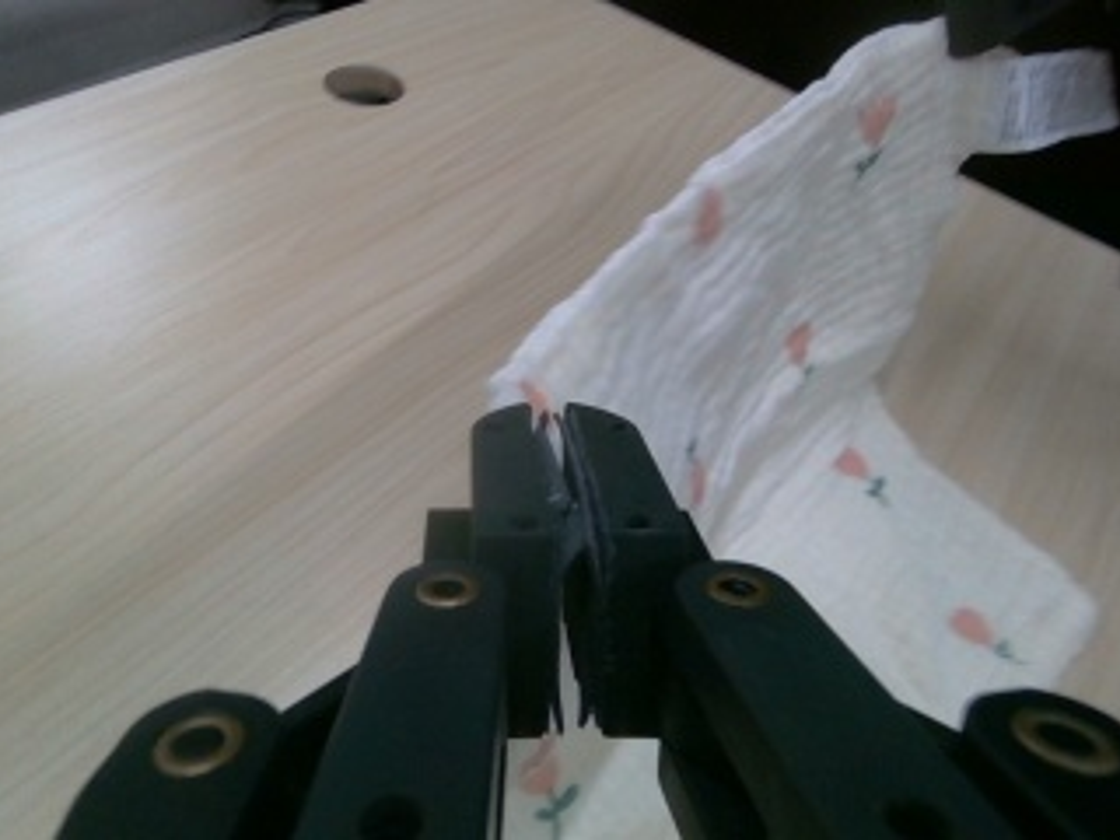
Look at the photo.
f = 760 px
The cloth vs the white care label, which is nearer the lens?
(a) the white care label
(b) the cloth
(a)
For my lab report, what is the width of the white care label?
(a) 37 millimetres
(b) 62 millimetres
(a)
